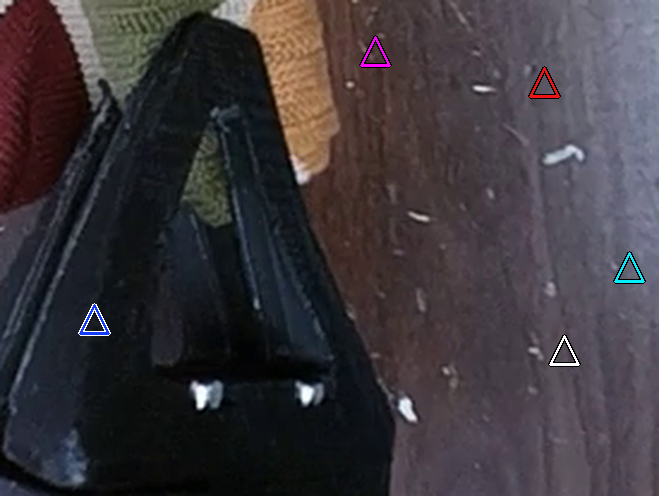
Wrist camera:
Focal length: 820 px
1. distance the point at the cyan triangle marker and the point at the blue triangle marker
117 mm
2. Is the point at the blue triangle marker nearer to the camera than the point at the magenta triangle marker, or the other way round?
the point at the blue triangle marker
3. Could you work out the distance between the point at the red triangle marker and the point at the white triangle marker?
64 mm
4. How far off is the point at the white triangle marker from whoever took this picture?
183 mm
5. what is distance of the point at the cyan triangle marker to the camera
170 mm
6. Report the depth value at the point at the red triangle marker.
156 mm
